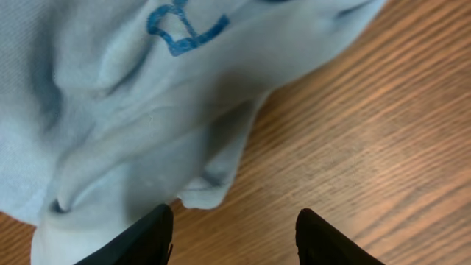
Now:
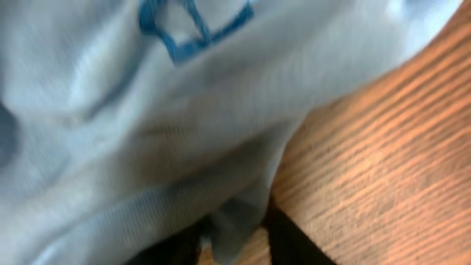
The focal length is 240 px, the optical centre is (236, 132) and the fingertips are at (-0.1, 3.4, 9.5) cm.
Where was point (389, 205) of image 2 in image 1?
[333, 164]
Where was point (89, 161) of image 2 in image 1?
[111, 125]
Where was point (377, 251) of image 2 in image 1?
[324, 198]
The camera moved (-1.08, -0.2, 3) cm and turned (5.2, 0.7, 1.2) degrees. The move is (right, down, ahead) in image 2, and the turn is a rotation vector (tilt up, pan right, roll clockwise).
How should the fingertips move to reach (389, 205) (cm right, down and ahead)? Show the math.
Same point in image 1: (333, 164)
Lens distortion: small
With the camera's turn undone = (333, 164) rotated by (-5.2, -0.7, -1.2) degrees = (332, 184)
Shift in x = 332 - 389 = -57 px
Pixels from centre = 332 - 236 = 96 px
Depth = (focal length × move right - pixels from centre × move ahead) / shift = (240 × (-1.08) - 96 × 3) / (-57) = (-259.2 - 288) / (-57) = -547.2 / (-57) = 9.6 cm
Right of the camera = (x - centre x) × depth / focal length = (389 - 236) × 9.6 / 240 = 6.1 cm
Down from the camera = (y - centre y) × depth / focal length = (205 - 132) × 9.6 / 240 = 2.9 cm
From the fingertips = (right, down, depth) - fingertips = (6.1, 2.9, 9.6) - (-0.1, 3.4, 9.5) = (6.2, -0.5, 0.1) cm
If I closed now, would that point be between the fingertips? no
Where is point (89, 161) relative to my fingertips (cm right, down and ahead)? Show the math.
Same point in image 1: (111, 125)
Lens distortion: small
With the camera's turn undone = (111, 125) rotated by (-5.2, -0.7, -1.2) degrees = (107, 150)
Shift in x = 107 - 89 = 18 px
Pixels from centre = 107 - 236 = -129 px
Depth = (focal length × move right - pixels from centre × move ahead) / shift = (240 × (-1.08) - (-129) × 3) / 18 = (-259.2 - (-387)) / 18 = 127.8 / 18 = 7.1 cm
Right of the camera = (x - centre x) × depth / focal length = (89 - 236) × 7.1 / 240 = -4.3 cm
Down from the camera = (y - centre y) × depth / focal length = (161 - 132) × 7.1 / 240 = 0.9 cm
From the fingertips = (right, down, depth) - fingertips = (-4.3, 0.9, 7.1) - (-0.1, 3.4, 9.5) = (-4.2, -2.5, -2.4) cm
If I closed now, would that point be between the fingertips? no
